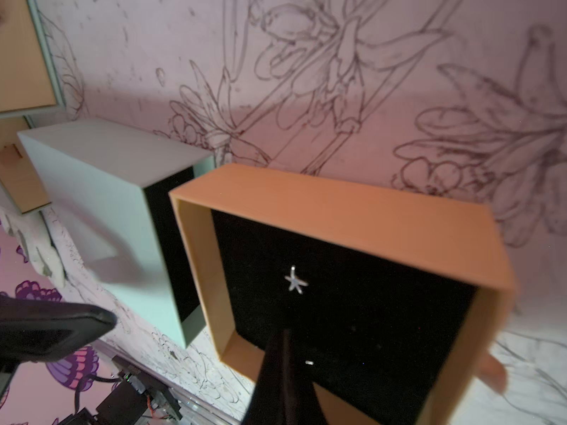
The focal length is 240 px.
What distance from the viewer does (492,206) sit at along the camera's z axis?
6.3cm

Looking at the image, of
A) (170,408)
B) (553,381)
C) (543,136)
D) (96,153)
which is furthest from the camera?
(170,408)

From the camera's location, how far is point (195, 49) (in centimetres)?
8.6

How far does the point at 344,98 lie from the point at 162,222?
0.075 m

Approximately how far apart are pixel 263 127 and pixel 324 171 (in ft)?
0.089

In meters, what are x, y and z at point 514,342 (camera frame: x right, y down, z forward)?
(0.073, 0.038, 0.076)

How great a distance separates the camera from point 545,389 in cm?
7.8

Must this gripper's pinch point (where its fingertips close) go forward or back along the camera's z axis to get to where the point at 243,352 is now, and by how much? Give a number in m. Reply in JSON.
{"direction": "forward", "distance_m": 0.025}

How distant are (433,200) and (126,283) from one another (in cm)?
14.5

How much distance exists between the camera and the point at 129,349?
0.399 meters

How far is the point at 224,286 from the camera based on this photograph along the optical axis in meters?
0.109

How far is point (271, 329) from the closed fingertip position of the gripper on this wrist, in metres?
0.013

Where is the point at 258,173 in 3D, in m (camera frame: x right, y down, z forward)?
(-0.009, -0.014, 0.089)

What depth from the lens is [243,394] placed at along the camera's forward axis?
0.221m

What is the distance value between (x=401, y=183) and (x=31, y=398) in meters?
0.881

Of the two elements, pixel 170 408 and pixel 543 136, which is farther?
pixel 170 408

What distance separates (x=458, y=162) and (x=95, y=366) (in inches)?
34.88

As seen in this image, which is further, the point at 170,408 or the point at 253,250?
the point at 170,408

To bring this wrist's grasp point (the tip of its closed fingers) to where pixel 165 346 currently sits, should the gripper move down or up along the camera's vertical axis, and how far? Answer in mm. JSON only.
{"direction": "down", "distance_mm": 98}

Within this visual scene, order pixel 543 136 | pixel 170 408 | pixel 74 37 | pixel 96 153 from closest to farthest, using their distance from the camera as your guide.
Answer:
pixel 543 136
pixel 96 153
pixel 74 37
pixel 170 408

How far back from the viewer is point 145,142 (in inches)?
4.34

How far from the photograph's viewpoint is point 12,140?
0.182m

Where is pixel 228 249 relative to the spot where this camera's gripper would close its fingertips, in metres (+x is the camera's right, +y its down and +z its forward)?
(-0.023, -0.035, 0.000)

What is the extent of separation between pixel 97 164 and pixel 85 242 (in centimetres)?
6.7

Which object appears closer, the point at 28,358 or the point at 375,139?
the point at 375,139

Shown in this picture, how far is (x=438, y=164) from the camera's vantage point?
6.5cm

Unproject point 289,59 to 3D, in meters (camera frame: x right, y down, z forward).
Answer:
(0.002, -0.043, 0.072)
